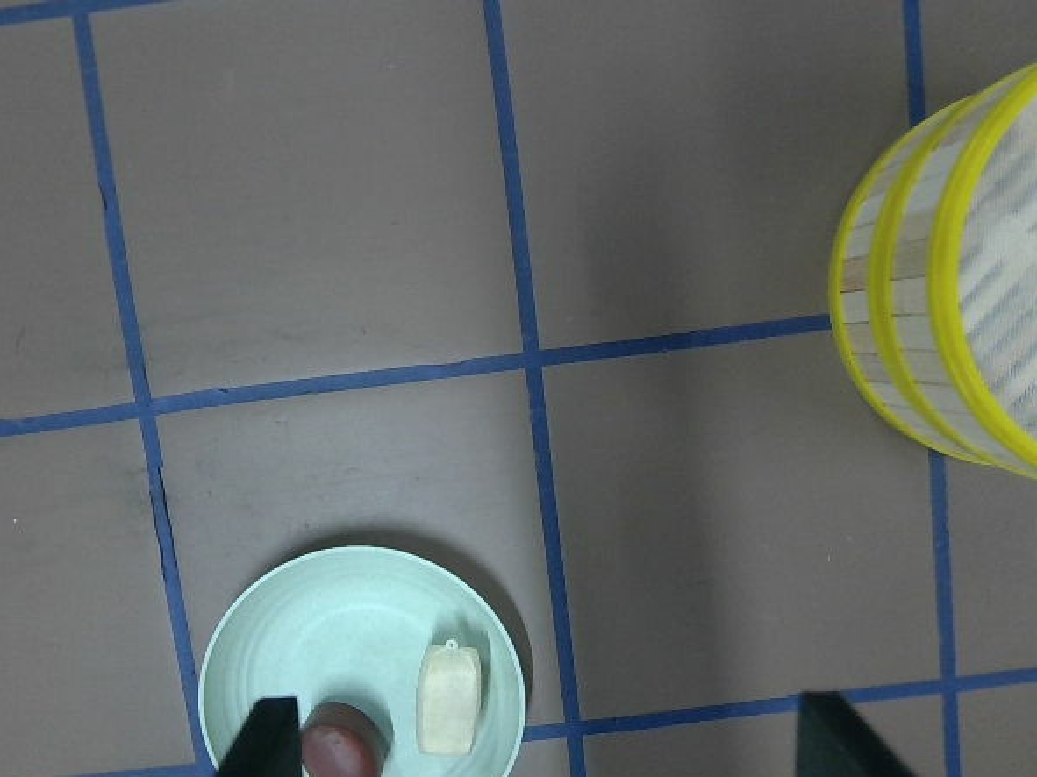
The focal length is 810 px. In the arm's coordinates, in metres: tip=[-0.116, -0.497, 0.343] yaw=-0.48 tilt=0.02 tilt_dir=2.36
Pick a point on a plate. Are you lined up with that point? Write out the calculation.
Plate: pixel (337, 627)
Going straight down, the gripper lands at: (512, 461)
Offset right in the picture ≈ -0.111 m
Offset up in the picture ≈ -0.105 m
Picture right, in the arm's axes = (cos(yaw), sin(yaw)) = (cos(-0.48), sin(-0.48)) = (0.887, -0.462)
Picture up, in the arm's axes = (-sin(yaw), cos(yaw)) = (0.462, 0.887)
Move = offset right × picture right + offset up × picture up = -0.111 × (0.887, -0.462) + (-0.105) × (0.462, 0.887) = (-0.147, -0.042) m
New position = tip + move = (-0.116, -0.497) + (-0.147, -0.042) = (-0.263, -0.539) m
Distance to move = √((-0.147)² + (-0.042)²) = 0.153 m
Lined up (within 0.02 m)? 0.153 ≥ 0.02, so no
